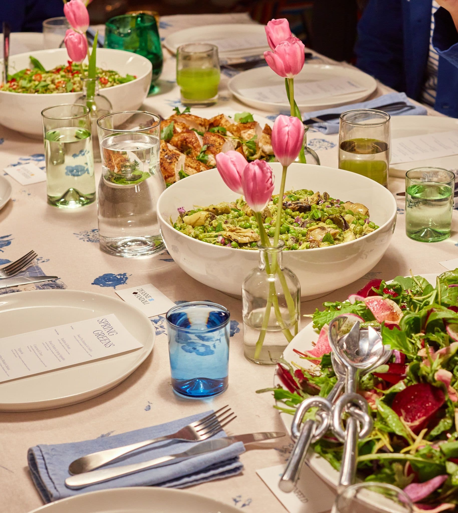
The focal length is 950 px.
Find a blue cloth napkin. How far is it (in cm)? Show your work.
Position in the image: (165, 476)
Edge pixels: (30, 468), (244, 450)
Apparent size = √((244 - 30)² + (468 - 450)²) = 215 px
Real size ≈ 22.2 cm
Distance = focal length × real size / apparent size = 950 × 22.2 / 215 = 98.1 cm
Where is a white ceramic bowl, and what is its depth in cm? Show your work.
Position in the image: (303, 263)
Edge pixels: (161, 232), (393, 228)
Apparent size = √((393 - 161)² + (232 - 228)²) = 232 px
Real size ≈ 30.8 cm
Distance = focal length × real size / apparent size = 950 × 30.8 / 232 = 126.1 cm
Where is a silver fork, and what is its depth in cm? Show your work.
Position in the image: (182, 434)
Edge pixels: (68, 469), (236, 415)
Apparent size = √((236 - 68)² + (469 - 415)²) = 176 px
Real size ≈ 18.8 cm
Distance = focal length × real size / apparent size = 950 × 18.8 / 176 = 101.5 cm
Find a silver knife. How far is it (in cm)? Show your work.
Position in the image: (165, 461)
Edge pixels: (65, 484), (283, 433)
Apparent size = √((283 - 65)² + (484 - 433)²) = 224 px
Real size ≈ 22.9 cm
Distance = focal length × real size / apparent size = 950 × 22.9 / 224 = 97.1 cm
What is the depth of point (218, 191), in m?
1.493
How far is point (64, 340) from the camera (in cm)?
120.2
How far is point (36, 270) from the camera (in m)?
1.409
